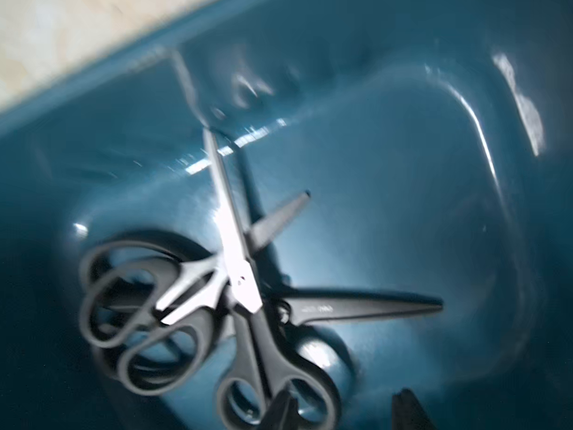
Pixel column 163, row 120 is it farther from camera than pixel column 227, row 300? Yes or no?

no

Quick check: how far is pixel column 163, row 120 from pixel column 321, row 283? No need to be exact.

Around 4 inches.

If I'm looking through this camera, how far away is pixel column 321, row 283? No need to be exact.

The camera is 6 inches from pixel column 321, row 283.

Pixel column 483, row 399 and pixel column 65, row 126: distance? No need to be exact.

Straight line: 8 inches.

